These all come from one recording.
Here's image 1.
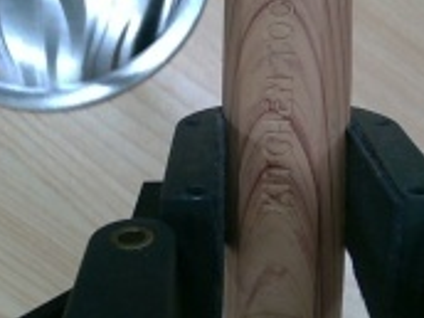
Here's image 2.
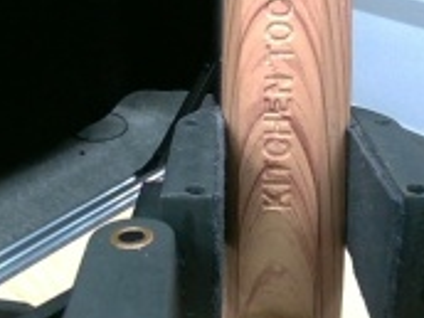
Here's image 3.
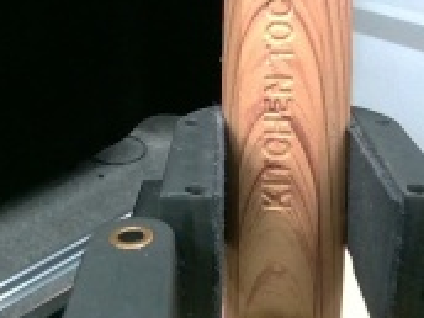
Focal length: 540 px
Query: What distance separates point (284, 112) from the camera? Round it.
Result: 9 centimeters.
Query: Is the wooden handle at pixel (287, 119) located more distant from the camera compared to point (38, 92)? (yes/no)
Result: No.
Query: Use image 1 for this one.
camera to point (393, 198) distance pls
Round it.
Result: 7 centimeters.
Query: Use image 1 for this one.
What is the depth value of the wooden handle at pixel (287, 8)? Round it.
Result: 9 centimeters.
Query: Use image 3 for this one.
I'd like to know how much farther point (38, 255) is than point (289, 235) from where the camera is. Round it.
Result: 141 centimeters.
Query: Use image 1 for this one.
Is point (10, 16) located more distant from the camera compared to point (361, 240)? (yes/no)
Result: Yes.
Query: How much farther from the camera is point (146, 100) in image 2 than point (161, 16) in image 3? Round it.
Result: 35 centimeters.
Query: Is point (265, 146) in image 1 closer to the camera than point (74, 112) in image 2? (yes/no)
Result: Yes.
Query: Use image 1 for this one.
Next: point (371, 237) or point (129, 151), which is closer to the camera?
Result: Point (371, 237).
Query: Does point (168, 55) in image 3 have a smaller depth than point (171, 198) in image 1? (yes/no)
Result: No.
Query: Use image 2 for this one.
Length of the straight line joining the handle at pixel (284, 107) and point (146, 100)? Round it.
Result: 196 centimeters.
